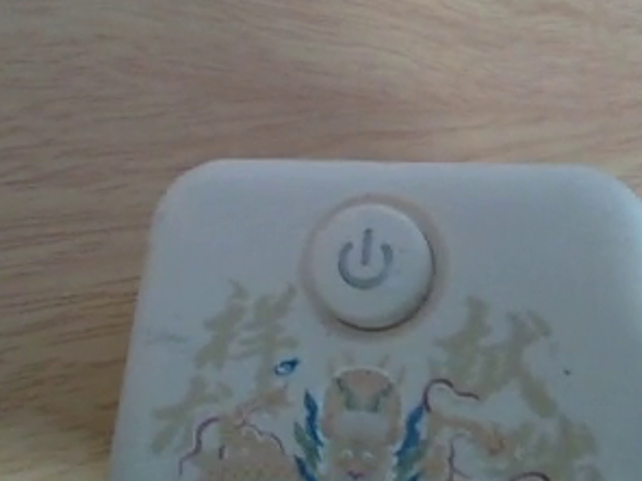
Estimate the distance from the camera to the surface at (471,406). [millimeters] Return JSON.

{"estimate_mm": 79}

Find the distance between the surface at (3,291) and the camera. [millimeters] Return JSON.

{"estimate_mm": 126}

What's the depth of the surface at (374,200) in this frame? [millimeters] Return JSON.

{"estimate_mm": 85}

